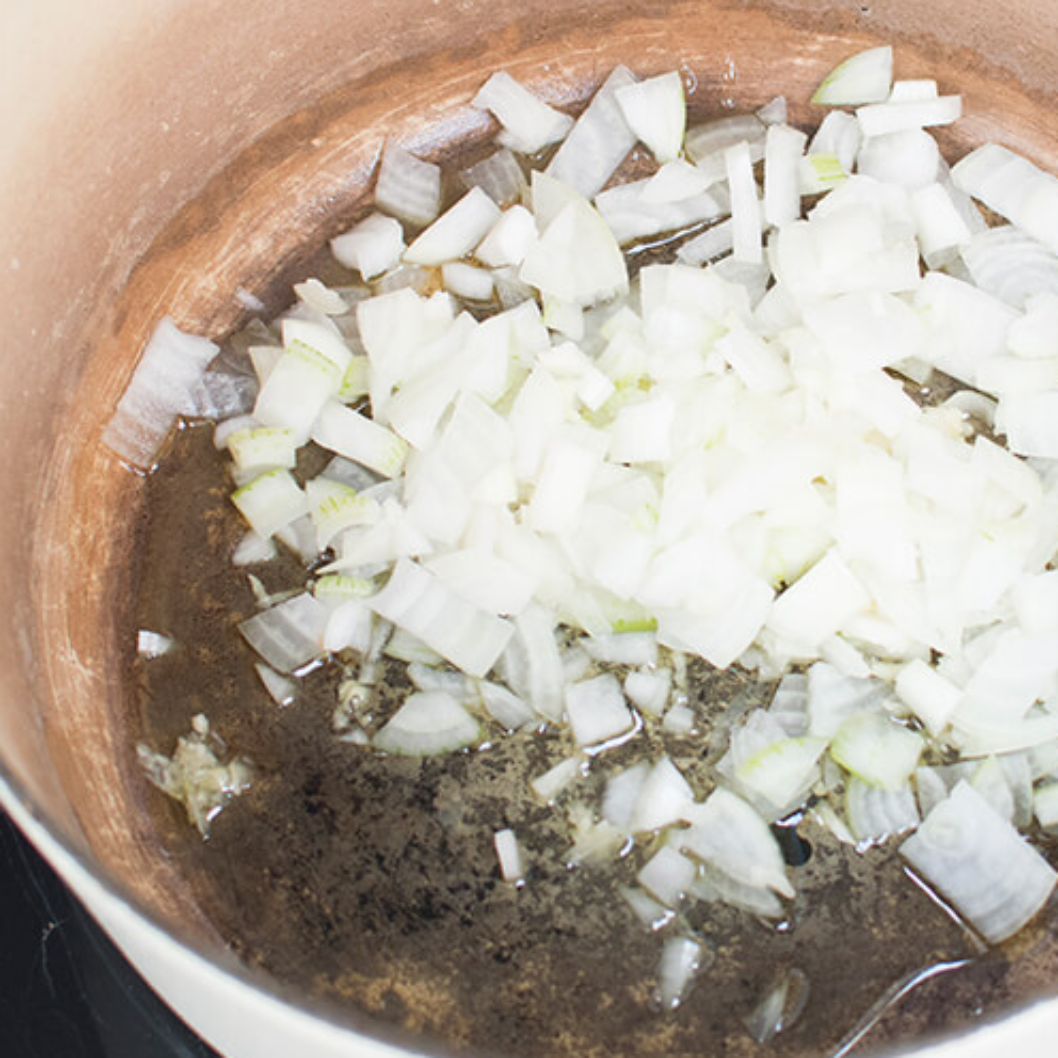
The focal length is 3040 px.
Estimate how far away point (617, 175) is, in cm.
55.7
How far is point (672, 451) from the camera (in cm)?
50.9
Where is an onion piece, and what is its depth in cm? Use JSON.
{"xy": [980, 864], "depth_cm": 47.7}
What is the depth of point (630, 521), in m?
0.502
